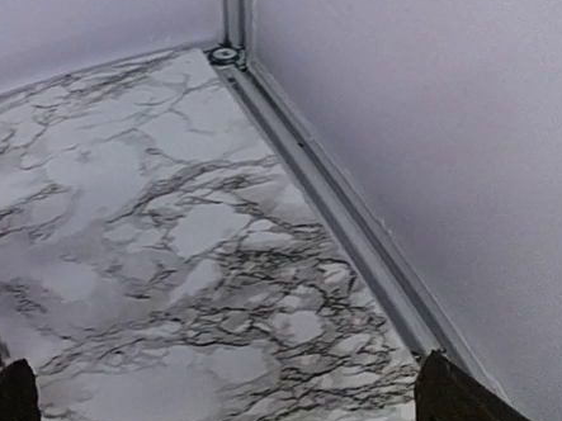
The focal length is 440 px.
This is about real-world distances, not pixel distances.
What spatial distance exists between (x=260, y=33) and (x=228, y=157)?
0.210m

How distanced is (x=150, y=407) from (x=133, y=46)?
0.409m

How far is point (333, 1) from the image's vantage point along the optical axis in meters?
0.329

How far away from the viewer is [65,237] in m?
0.286

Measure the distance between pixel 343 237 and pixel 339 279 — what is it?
39mm

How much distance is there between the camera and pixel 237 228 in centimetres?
30.3

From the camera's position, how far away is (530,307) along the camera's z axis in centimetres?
23.3

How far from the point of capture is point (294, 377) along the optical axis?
23.5 centimetres

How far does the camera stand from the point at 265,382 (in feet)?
0.759

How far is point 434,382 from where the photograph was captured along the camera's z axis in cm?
9.4

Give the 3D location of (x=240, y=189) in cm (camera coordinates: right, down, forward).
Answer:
(-3.0, -1.6, 32.7)

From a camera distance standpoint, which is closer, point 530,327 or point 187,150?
point 530,327

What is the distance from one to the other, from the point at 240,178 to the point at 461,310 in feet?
0.628

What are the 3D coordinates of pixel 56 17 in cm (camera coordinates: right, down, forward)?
(-24.3, -21.1, 40.1)

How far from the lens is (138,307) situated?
25.6 centimetres

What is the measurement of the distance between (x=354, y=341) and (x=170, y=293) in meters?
0.116

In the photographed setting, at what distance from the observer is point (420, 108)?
281 millimetres

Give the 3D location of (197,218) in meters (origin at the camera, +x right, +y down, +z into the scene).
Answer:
(-0.059, 0.006, 0.306)

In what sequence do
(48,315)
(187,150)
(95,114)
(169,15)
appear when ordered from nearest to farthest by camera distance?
1. (48,315)
2. (187,150)
3. (95,114)
4. (169,15)

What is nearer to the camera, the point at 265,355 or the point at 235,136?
the point at 265,355

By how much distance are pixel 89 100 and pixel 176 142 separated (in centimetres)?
12.1

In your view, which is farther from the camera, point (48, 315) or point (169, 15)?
point (169, 15)

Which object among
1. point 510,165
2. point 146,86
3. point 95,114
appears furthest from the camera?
point 146,86
